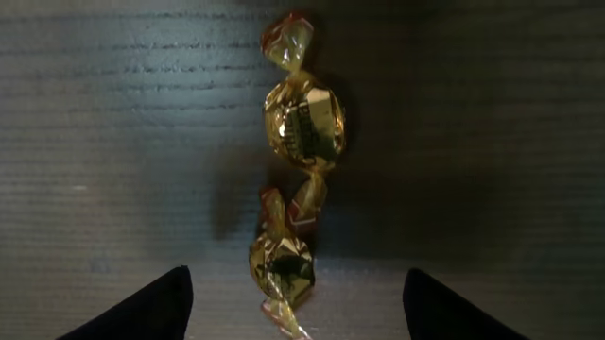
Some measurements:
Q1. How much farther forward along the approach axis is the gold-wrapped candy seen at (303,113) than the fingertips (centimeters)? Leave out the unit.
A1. 0.6

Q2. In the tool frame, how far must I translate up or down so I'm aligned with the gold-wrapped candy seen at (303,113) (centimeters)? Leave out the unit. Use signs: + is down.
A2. -4.9

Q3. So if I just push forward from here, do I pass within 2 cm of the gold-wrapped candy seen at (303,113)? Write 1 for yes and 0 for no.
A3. 0

